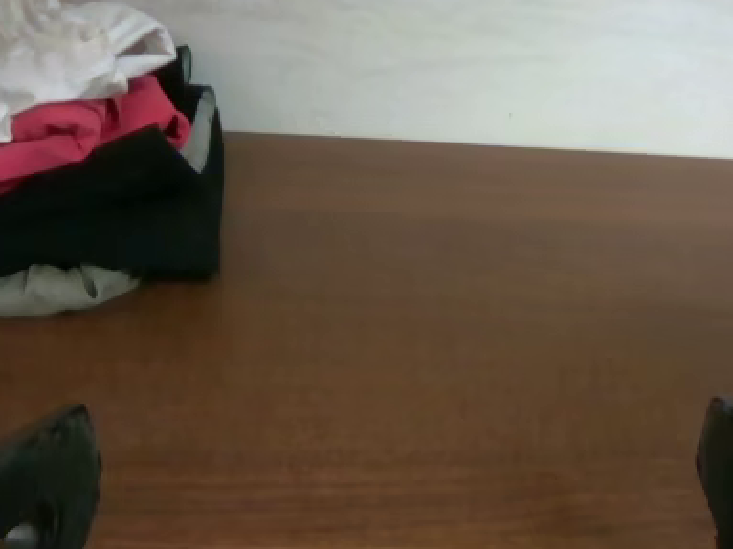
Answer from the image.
(1) Distance of the dark cloth at (x=123, y=211) from the gripper fingertips? Answer in cm.
Solution: 34.9
